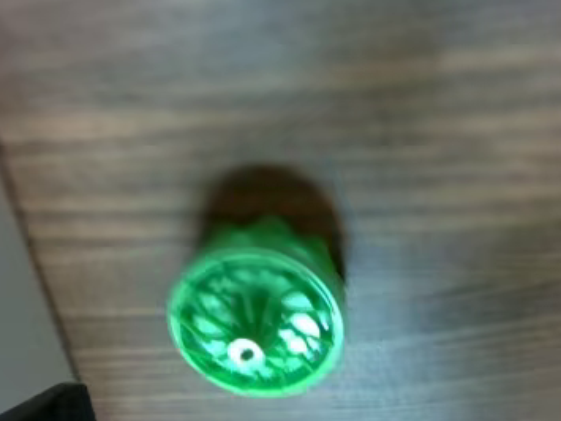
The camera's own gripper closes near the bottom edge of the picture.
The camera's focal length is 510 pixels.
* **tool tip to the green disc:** 5.3 centimetres
